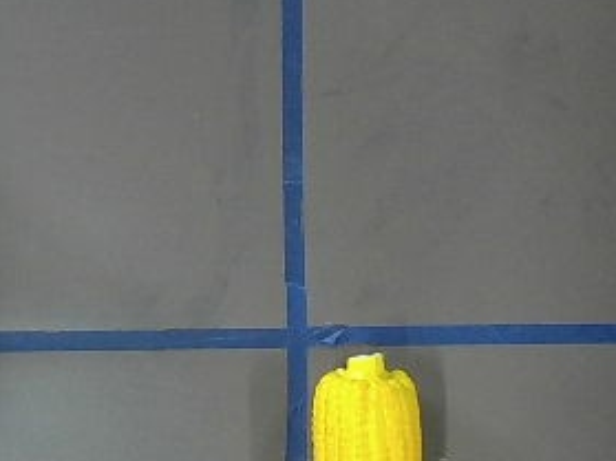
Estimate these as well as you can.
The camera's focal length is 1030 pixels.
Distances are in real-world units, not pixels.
Q1. need distance the spot at pixel <316, 159> to the spot at pixel <356, 413>
A1. about 12.7 cm

Q2. Checking: how far is the spot at pixel <58, 336> from my camera right now?
A2. about 49.9 cm

Q3. What's the range from the camera to the spot at pixel <316, 159>?
A3. about 50.5 cm

